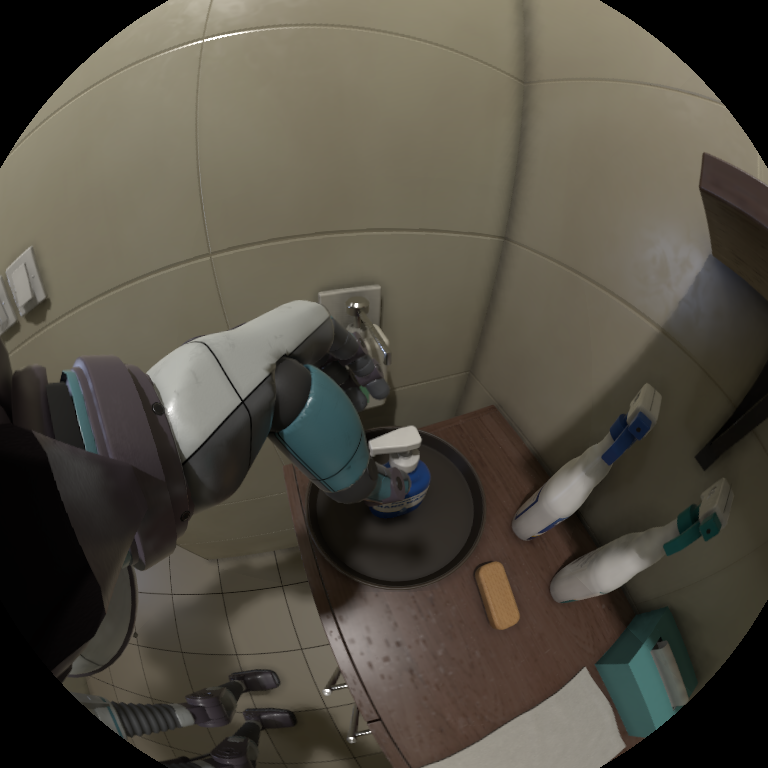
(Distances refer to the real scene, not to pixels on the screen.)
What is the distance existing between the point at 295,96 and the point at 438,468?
54.5cm

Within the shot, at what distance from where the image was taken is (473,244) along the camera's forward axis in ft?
1.205

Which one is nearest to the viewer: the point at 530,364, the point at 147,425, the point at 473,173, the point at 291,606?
the point at 147,425

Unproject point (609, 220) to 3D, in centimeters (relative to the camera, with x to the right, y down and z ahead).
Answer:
(27.4, -19.9, 19.5)

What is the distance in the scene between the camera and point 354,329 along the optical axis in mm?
347

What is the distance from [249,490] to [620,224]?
87.5 centimetres

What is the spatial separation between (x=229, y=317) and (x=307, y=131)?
10.13 inches

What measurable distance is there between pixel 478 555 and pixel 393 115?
0.581 m

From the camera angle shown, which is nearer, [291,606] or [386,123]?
[386,123]

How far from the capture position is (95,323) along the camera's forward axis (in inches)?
8.20

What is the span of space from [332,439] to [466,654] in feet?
1.132

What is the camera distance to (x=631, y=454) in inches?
9.20

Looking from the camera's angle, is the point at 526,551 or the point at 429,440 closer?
the point at 526,551

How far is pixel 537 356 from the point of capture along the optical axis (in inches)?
15.05

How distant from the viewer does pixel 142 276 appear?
8.53 inches

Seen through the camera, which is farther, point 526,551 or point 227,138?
point 526,551

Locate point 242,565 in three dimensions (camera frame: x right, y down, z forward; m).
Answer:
(-0.635, 0.815, 0.877)

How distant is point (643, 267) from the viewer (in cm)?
17.6

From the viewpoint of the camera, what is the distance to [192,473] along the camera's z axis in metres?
0.056

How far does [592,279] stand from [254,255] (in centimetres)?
43.1

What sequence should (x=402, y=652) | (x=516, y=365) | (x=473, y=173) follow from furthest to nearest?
1. (x=516, y=365)
2. (x=473, y=173)
3. (x=402, y=652)

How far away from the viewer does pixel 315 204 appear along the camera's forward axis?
0.850ft

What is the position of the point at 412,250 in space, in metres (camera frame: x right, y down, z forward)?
(0.041, -0.191, 0.345)
